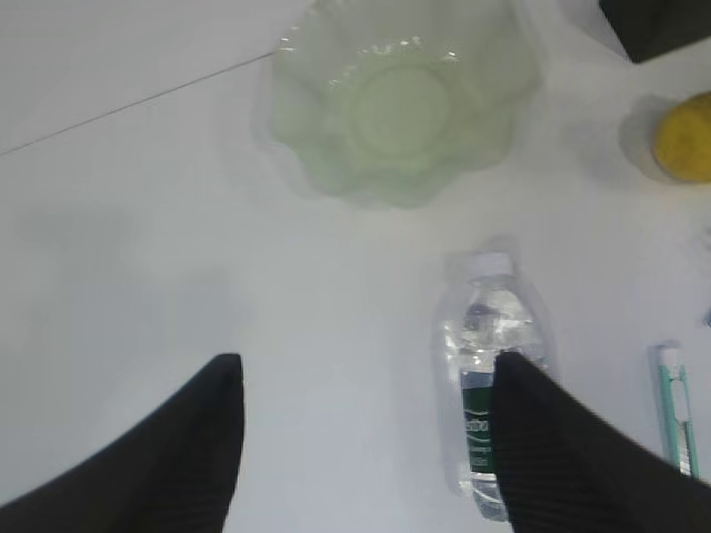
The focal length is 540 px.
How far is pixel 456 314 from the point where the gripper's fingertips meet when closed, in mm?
321

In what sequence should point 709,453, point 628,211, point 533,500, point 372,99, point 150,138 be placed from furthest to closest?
point 150,138 > point 372,99 > point 628,211 > point 709,453 > point 533,500

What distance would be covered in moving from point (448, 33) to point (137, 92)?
12.11 inches

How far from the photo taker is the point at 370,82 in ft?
1.636

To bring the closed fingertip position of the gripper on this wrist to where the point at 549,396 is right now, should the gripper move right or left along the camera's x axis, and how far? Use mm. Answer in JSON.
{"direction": "right", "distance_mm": 32}

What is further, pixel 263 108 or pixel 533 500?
pixel 263 108

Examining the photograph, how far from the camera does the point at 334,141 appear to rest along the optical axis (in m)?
0.486

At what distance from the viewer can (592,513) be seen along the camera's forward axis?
72 mm

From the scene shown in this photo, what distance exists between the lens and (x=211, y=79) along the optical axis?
1.755 feet

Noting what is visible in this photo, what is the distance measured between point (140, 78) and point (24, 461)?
1.205 ft

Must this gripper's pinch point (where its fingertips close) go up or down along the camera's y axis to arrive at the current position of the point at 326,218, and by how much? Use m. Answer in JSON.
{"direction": "up", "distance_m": 0.058}

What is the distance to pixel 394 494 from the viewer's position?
1.332 feet

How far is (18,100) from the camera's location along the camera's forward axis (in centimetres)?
57.2

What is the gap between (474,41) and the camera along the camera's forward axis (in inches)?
18.41

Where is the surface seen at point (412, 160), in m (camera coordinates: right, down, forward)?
(0.049, -0.076, 0.471)

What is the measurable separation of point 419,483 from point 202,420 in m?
0.351

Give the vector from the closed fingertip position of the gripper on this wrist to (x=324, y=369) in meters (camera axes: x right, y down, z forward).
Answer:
(-0.027, 0.065, 0.319)

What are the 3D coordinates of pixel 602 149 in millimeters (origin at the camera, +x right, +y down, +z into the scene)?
(199, -80, 445)

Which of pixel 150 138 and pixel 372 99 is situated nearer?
pixel 372 99

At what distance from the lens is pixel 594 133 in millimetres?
450

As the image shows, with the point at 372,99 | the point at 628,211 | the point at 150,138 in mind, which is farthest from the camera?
the point at 150,138

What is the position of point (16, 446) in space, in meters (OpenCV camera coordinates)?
(-0.292, 0.171, 0.473)

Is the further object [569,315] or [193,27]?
[193,27]

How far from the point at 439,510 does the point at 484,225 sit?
0.218 meters

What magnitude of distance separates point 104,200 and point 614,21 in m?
0.481

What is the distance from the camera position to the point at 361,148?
0.482 meters

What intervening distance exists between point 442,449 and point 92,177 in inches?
15.91
